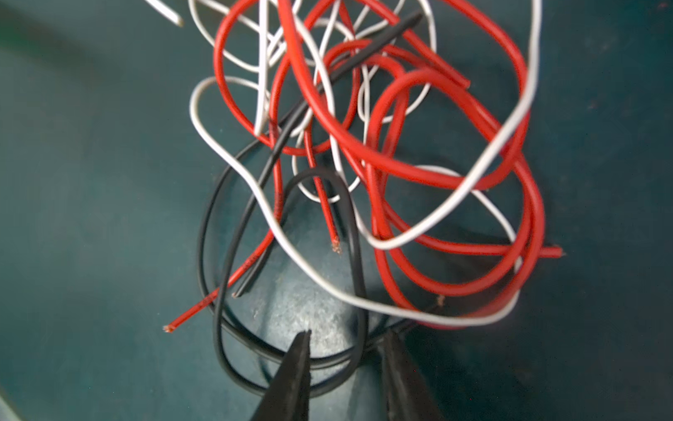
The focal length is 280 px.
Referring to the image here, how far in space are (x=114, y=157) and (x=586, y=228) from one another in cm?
24.8

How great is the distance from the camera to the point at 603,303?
0.085m

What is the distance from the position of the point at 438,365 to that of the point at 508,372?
2.2 cm

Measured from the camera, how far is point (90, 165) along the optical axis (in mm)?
195

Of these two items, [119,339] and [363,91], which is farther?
[119,339]

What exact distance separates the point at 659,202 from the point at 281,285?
13.5 cm

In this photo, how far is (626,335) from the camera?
8.2 centimetres

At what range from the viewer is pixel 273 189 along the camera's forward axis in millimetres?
135

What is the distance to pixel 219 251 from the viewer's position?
0.145m

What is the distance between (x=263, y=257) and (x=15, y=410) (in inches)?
8.42

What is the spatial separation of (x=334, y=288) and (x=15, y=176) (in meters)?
0.295

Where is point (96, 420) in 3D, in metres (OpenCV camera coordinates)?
(-0.133, 0.109, 0.171)

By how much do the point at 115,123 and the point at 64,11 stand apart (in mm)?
133

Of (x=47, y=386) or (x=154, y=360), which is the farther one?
(x=47, y=386)

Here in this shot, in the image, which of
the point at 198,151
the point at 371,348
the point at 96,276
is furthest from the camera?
the point at 96,276

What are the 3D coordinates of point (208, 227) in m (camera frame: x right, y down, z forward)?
(-0.066, 0.008, 0.150)

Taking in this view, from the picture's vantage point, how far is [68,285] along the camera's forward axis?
19.3 centimetres

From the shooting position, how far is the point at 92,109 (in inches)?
7.89

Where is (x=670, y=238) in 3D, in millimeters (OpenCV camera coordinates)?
(98, 8, 79)

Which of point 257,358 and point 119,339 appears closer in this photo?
point 257,358

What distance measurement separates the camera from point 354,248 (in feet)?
0.313

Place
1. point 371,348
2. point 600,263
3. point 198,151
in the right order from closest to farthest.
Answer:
point 600,263 < point 371,348 < point 198,151

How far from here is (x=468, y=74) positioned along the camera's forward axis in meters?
0.103
